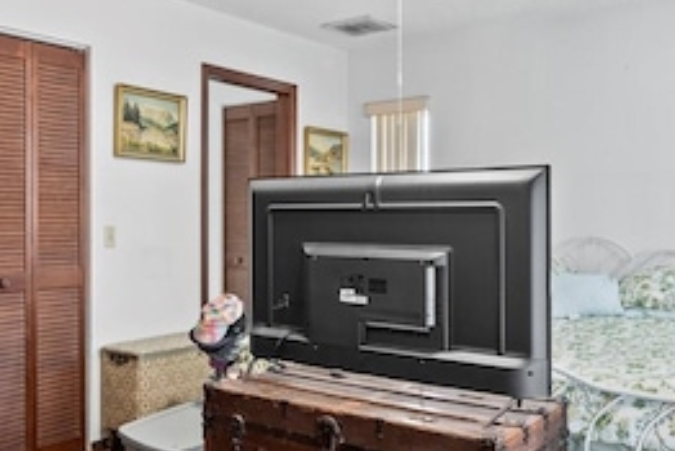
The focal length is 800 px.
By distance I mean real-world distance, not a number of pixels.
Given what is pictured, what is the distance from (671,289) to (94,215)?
2.93 m

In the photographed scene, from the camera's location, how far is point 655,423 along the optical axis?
2.43m

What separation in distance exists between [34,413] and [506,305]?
255 cm

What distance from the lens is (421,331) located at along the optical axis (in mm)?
2264

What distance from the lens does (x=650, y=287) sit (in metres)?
4.20

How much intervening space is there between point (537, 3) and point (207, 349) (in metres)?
3.11

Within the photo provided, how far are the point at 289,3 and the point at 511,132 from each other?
165cm

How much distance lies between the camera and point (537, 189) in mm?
2130

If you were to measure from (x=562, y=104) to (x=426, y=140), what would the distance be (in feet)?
3.17

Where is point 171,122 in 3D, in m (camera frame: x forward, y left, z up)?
(4.40, 0.93, 0.57)

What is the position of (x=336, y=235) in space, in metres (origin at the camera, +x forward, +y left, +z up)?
(2.44, 0.01, -0.03)

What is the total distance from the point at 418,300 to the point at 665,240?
2885mm

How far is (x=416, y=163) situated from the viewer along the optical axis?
5.63 meters

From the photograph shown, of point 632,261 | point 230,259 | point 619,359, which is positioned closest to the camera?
point 619,359

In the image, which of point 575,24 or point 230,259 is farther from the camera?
point 230,259

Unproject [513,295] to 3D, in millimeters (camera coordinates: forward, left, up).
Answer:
(2142, -460, -183)

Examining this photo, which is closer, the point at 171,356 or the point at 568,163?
the point at 171,356

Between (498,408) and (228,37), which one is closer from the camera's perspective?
(498,408)

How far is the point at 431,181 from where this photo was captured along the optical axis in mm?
2247

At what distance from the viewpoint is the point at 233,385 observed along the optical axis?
2549 mm

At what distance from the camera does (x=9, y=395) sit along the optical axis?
3627mm

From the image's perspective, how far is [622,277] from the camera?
4.67 m

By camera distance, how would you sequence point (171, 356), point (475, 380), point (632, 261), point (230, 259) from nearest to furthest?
point (475, 380) → point (171, 356) → point (632, 261) → point (230, 259)
